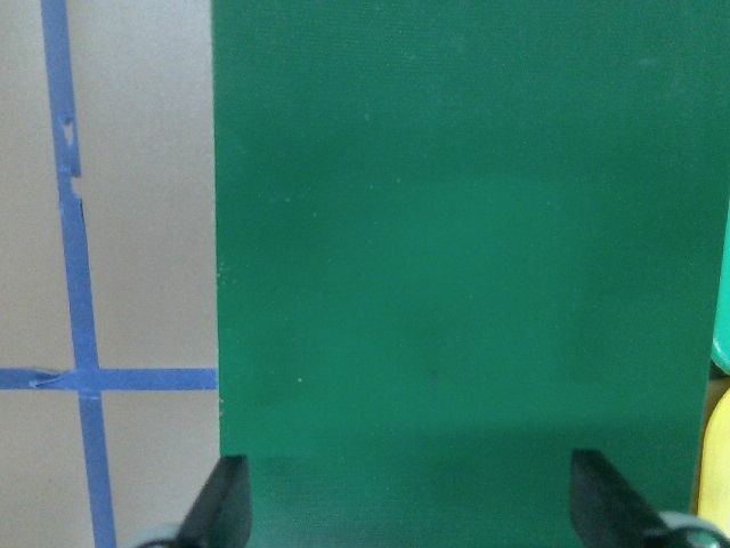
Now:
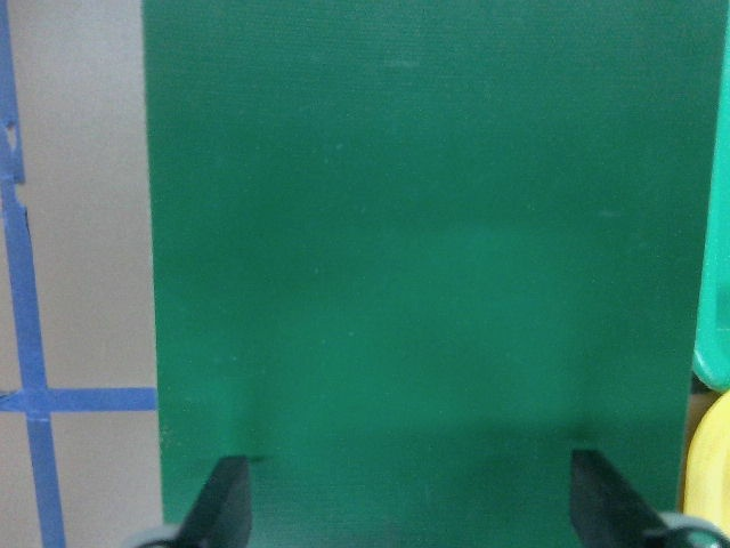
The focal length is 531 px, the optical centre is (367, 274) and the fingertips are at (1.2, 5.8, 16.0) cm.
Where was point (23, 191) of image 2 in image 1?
[78, 183]
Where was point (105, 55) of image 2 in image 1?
[157, 56]
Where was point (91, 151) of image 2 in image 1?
[144, 146]
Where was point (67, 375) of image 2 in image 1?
[117, 356]
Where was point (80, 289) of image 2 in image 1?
[131, 275]
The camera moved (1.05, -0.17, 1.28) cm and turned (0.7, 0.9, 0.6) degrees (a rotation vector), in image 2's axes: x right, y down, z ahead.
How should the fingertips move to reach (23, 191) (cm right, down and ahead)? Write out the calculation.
Same point in image 1: (78, 183)
Lens distortion: small
With the camera's turn undone = (78, 183) rotated by (-0.7, -0.9, -0.6) degrees = (67, 192)
Disparity in x = 67 - 23 = 44 px
Pixels from centre = 67 - 367 = -300 px
Depth = (focal length * move right - pixels from centre * move ahead) / disparity = (531 * 1.05 - (-300) * 1.28) / 44 = (557.55 - (-384)) / 44 = 941.55 / 44 = 21.4 cm
Right of the camera = (x - centre x) * depth / focal length = (23 - 367) * 21.4 / 531 = -13.9 cm
Down from the camera = (y - centre y) * depth / focal length = (191 - 274) * 21.4 / 531 = -3.3 cm
Offset = (right, down, depth) - fingertips = (-13.9, -3.3, 21.4) - (1.2, 5.8, 16.0) = (-15.1, -9.1, 5.4) cm
Between the fingers? no
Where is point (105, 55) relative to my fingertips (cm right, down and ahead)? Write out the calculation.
Same point in image 1: (157, 56)
Lens distortion: small
With the camera's turn undone = (157, 56) rotated by (-0.7, -0.9, -0.6) degrees = (146, 64)
Disparity in x = 146 - 105 = 41 px
Pixels from centre = 146 - 367 = -221 px
Depth = (focal length * move right - pixels from centre * move ahead) / disparity = (531 * 1.05 - (-221) * 1.28) / 41 = (557.55 - (-282.88)) / 41 = 840.43 / 41 = 20.5 cm
Right of the camera = (x - centre x) * depth / focal length = (105 - 367) * 20.5 / 531 = -10.1 cm
Down from the camera = (y - centre y) * depth / focal length = (55 - 274) * 20.5 / 531 = -8.5 cm
Offset = (right, down, depth) - fingertips = (-10.1, -8.5, 20.5) - (1.2, 5.8, 16.0) = (-11.3, -14.3, 4.5) cm
Between the fingers? no
